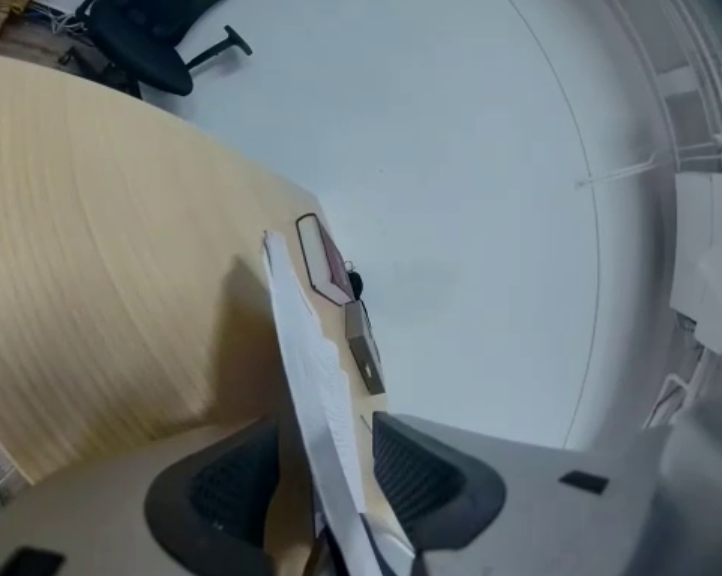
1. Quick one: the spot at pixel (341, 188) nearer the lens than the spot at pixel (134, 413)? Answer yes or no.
No.
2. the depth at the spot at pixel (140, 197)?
9.0 cm.
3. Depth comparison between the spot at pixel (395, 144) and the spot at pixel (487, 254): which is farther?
The spot at pixel (487, 254).
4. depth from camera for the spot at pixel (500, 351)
113.3 cm.
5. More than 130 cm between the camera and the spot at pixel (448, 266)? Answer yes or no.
No.
